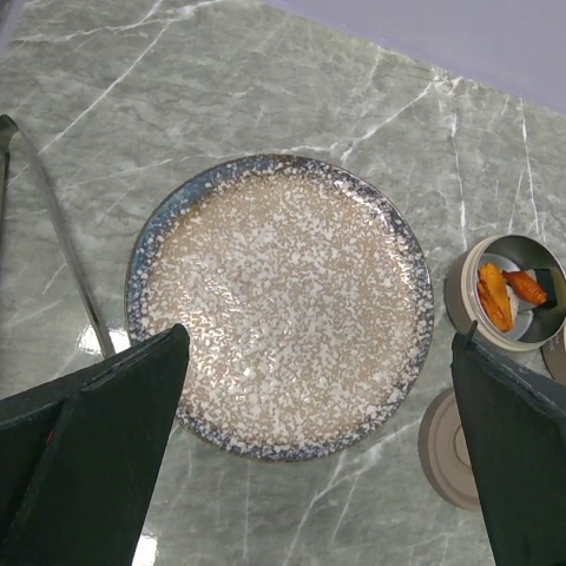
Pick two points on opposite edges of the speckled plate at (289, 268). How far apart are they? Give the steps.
True span: about 27.0 cm
Edge pixels: (204, 173), (362, 437)
Span in the image = sqrt((362 - 204)^2 + (437 - 173)^2) = 308 px
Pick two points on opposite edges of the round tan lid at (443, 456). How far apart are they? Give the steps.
True span: about 9.1 cm
Edge pixels: (431, 403), (455, 505)
Span in the image = sqrt((455 - 431)^2 + (505 - 403)^2) = 105 px
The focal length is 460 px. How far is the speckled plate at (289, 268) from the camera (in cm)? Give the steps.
Distance = focal length * true span / span in the image = 460 * 27.0 / 308 = 40.3 cm
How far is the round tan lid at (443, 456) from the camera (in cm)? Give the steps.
Distance = focal length * true span / span in the image = 460 * 9.1 / 105 = 39.9 cm
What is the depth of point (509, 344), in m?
0.430
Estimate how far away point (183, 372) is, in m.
0.149
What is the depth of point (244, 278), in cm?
40.8
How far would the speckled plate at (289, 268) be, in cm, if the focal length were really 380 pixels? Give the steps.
Distance = focal length * true span / span in the image = 380 * 27.0 / 308 = 33.3 cm
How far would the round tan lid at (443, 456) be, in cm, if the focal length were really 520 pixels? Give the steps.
Distance = focal length * true span / span in the image = 520 * 9.1 / 105 = 45.1 cm
